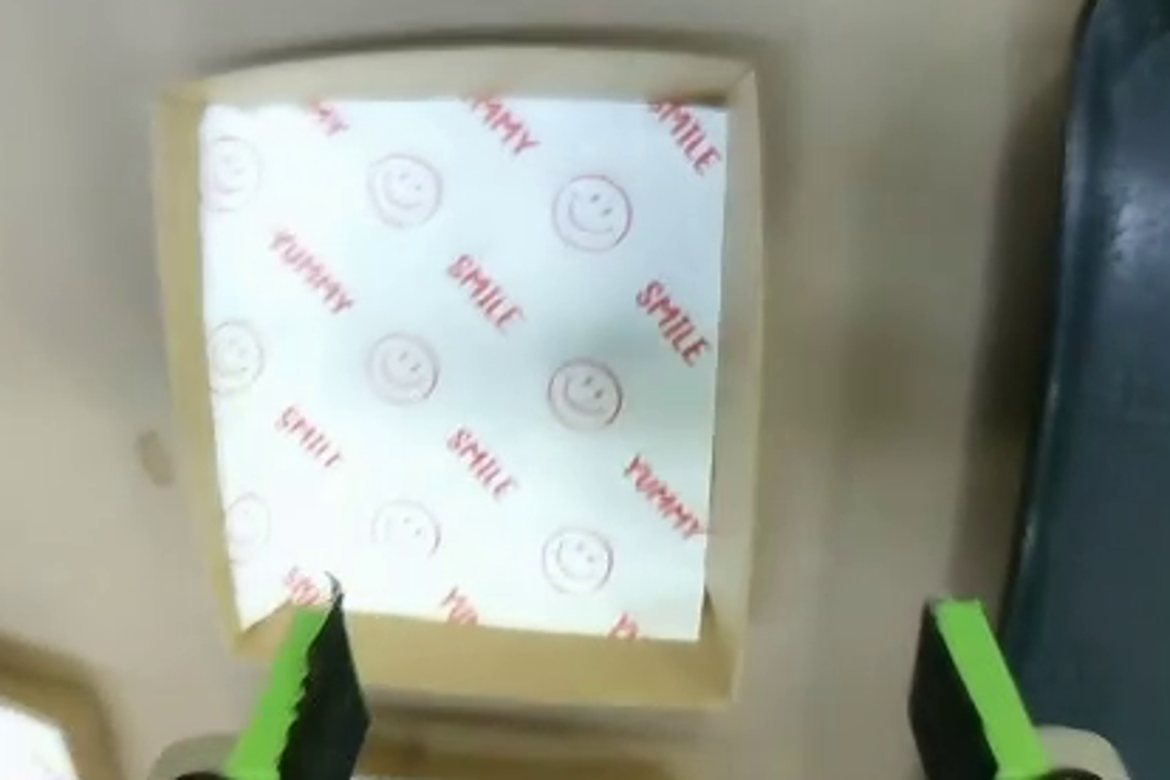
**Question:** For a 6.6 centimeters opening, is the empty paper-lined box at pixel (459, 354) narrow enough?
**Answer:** no

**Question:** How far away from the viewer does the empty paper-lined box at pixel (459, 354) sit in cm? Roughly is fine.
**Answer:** 25

